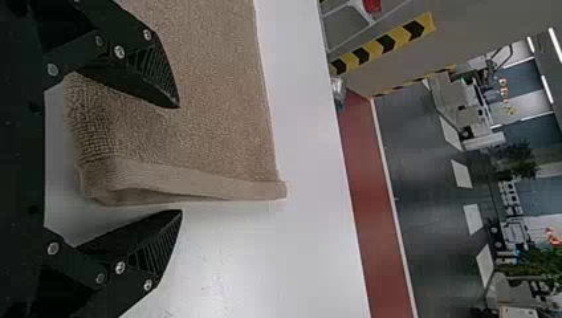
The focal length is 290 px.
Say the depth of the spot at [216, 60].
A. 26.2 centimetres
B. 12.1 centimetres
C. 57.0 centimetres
A. 26.2 centimetres
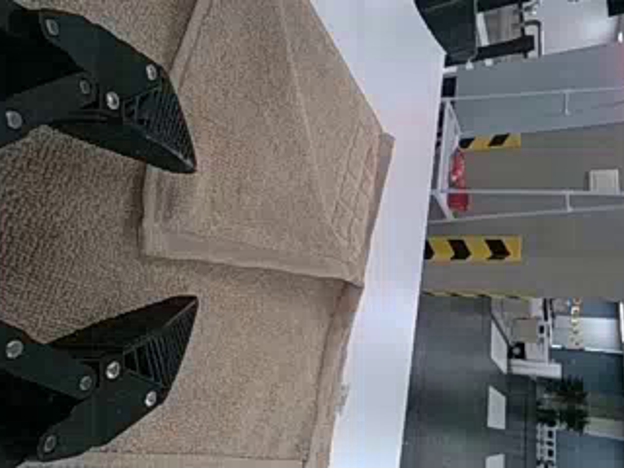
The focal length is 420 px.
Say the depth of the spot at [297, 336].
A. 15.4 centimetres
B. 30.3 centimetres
B. 30.3 centimetres
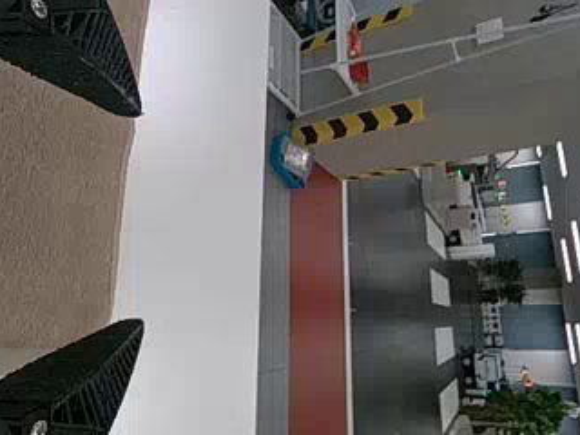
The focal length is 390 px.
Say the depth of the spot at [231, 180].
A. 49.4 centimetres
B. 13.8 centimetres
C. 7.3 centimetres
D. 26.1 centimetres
A. 49.4 centimetres
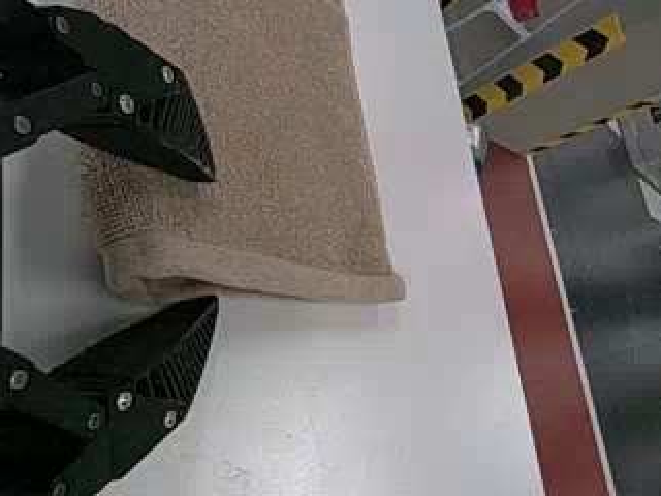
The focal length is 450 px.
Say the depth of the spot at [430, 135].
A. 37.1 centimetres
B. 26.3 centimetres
A. 37.1 centimetres
